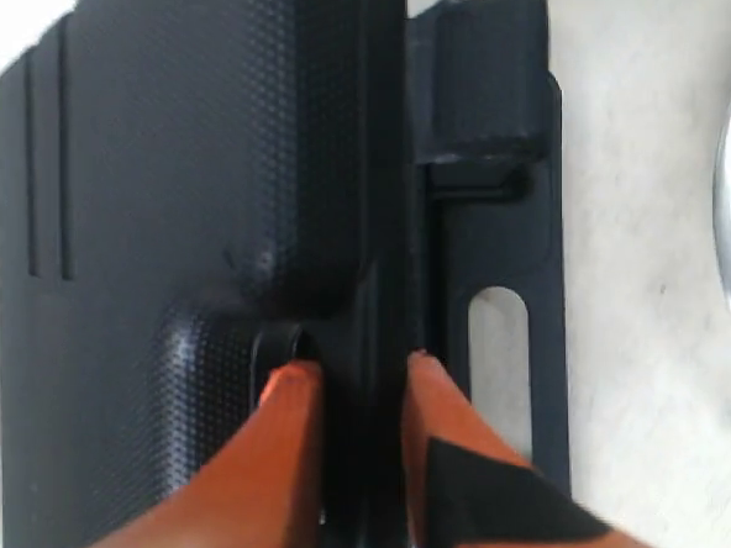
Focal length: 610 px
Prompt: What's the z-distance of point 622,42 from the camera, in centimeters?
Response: About 26.2 centimeters.

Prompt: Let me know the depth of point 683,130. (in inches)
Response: About 10.2 inches.

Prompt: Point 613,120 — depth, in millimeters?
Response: About 263 millimeters.

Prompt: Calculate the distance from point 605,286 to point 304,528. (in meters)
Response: About 0.221 meters.

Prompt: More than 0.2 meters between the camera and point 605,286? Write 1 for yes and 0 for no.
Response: 1

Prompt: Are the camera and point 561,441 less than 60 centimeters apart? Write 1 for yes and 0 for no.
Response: 1

